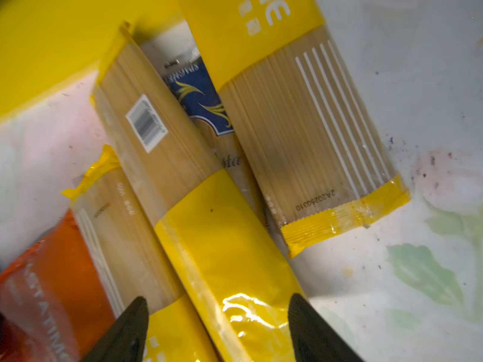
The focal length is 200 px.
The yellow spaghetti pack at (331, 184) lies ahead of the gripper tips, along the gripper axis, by 5.9 cm.
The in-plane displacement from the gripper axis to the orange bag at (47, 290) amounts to 17.6 cm left and 10.1 cm down.
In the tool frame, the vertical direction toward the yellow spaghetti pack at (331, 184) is up.
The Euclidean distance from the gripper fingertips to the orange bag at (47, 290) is 22.2 cm.
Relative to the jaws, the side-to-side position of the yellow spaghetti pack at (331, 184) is 7.8 cm right.
